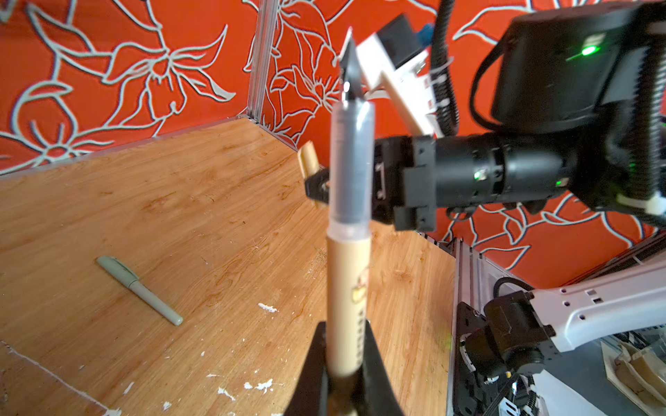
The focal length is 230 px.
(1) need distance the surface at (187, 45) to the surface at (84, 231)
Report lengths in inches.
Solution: about 15.5 inches
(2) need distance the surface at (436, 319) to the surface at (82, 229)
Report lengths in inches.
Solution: about 23.3 inches
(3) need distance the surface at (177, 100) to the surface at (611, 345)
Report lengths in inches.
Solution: about 46.8 inches
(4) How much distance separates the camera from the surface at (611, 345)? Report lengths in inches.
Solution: about 22.7 inches
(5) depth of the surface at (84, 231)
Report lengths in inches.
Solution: about 13.1 inches
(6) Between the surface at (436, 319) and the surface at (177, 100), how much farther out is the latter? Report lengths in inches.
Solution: about 3.8 inches
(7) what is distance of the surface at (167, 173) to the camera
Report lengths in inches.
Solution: about 18.0 inches
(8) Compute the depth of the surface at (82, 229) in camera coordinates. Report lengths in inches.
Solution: about 13.1 inches
